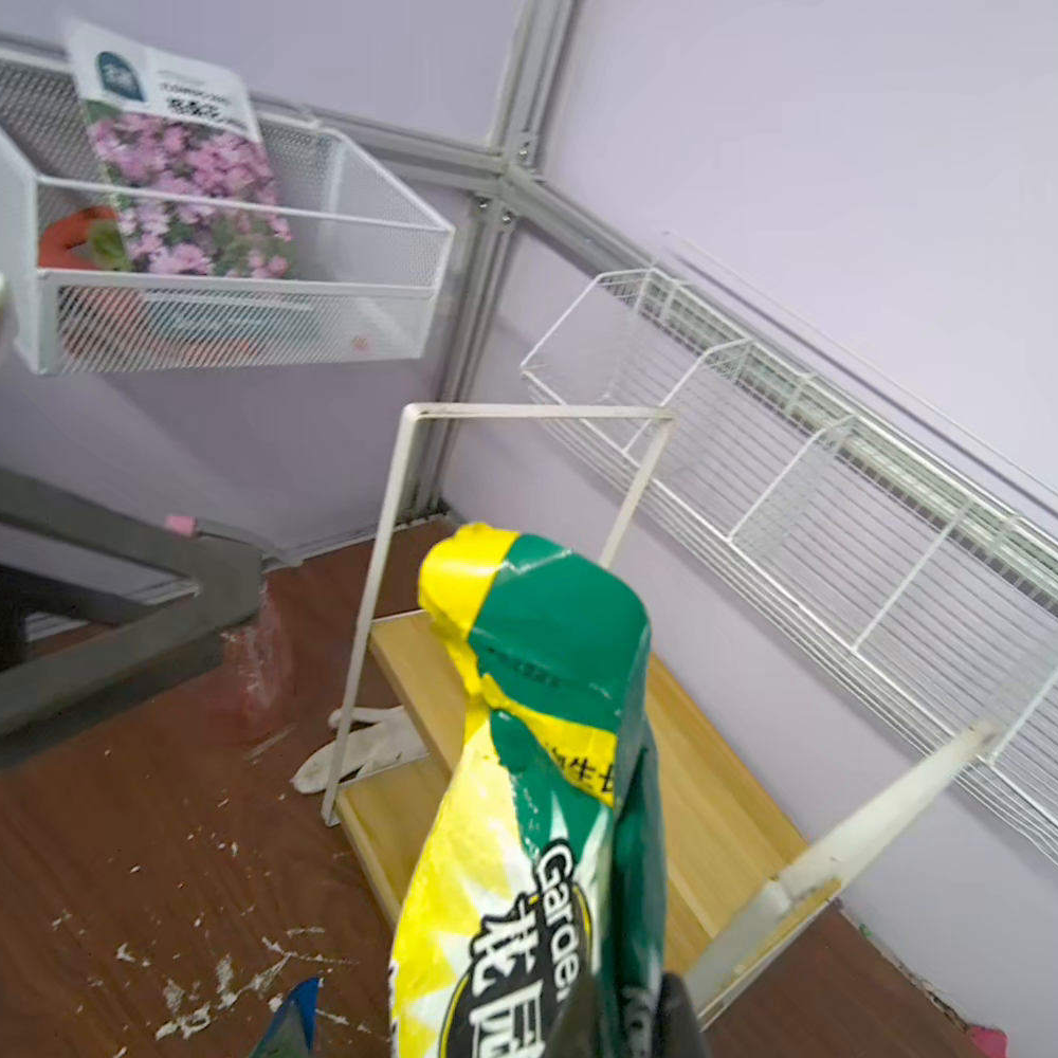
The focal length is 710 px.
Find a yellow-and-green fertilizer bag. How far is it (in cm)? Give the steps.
Pixel: (545, 645)
Endpoints: (407, 894), (663, 913)
Apparent span = sqrt((663 - 407)**2 + (913 - 894)**2) = 257 px
Actual span ~ 3.7 cm
Depth = focal length * actual span / apparent span = 710 * 3.7 / 257 = 10.2 cm
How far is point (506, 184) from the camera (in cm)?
69.2
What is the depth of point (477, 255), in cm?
73.4
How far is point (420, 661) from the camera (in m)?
0.455
